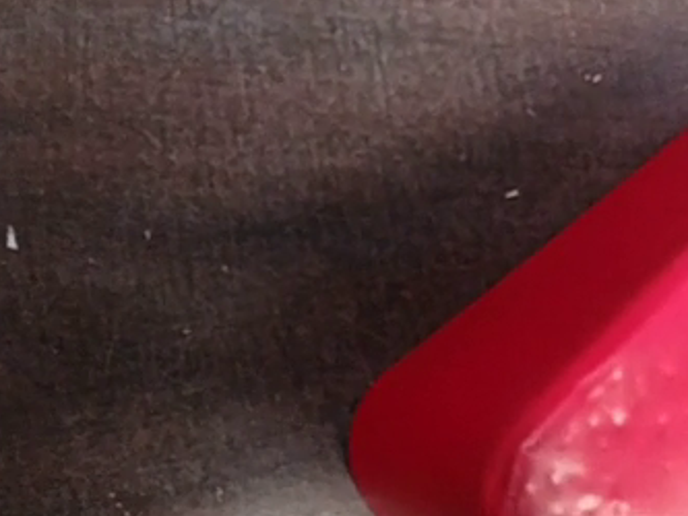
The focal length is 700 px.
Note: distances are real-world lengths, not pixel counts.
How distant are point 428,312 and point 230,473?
0.06m

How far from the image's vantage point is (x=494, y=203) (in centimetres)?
17.3

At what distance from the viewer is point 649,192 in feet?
0.53

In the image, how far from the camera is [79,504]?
0.13 m

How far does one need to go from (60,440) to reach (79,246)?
39mm

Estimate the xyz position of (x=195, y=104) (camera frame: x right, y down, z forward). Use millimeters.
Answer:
(-33, -32, 147)

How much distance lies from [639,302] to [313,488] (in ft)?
0.27

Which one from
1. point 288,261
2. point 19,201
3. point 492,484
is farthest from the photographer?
point 288,261

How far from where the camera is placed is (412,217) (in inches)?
6.45

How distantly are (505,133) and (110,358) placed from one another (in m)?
0.11

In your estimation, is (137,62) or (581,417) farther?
(137,62)

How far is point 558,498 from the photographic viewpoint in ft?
0.33

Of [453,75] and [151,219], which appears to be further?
[453,75]

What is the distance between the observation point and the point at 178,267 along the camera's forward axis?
14.4 centimetres

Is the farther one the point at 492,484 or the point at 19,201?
the point at 19,201

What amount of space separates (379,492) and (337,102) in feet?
0.28

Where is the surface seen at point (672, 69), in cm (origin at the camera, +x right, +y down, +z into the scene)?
(10.6, -6.2, 20.2)

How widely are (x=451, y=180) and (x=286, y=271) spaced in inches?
1.88

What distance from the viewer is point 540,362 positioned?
0.380 feet

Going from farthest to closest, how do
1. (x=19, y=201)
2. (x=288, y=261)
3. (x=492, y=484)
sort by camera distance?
(x=288, y=261)
(x=19, y=201)
(x=492, y=484)

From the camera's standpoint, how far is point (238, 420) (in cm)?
14.6

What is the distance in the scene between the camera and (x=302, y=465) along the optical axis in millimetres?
150

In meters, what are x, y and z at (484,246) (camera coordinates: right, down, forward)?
(0.035, -0.003, 0.171)
